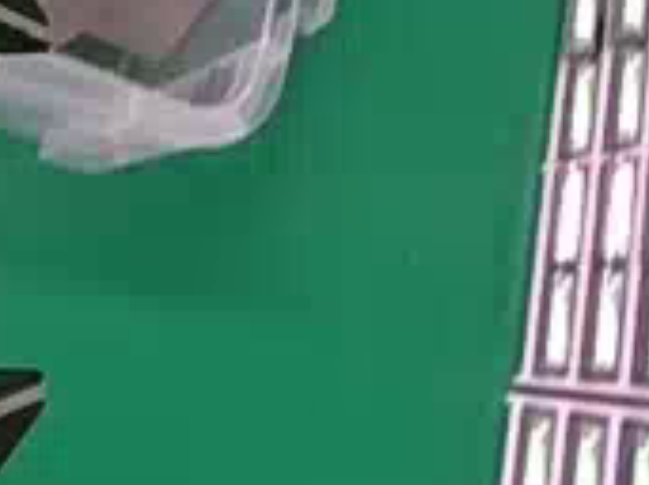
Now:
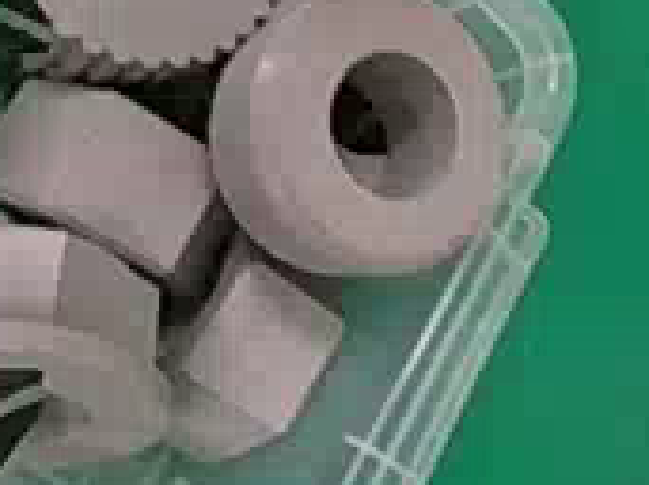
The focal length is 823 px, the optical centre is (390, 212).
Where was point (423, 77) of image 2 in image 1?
out of view
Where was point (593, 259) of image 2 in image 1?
out of view
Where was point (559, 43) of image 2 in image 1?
out of view
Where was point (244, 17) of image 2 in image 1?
out of view
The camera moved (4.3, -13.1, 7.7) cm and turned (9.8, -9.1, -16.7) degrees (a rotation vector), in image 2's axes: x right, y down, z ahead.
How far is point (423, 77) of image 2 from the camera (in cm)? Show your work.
In image 1: out of view, so can't triangulate
Estimated depth ≈ 28.9 cm
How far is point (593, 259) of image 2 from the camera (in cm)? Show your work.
In image 1: out of view, so can't triangulate
Estimated depth ≈ 52.4 cm
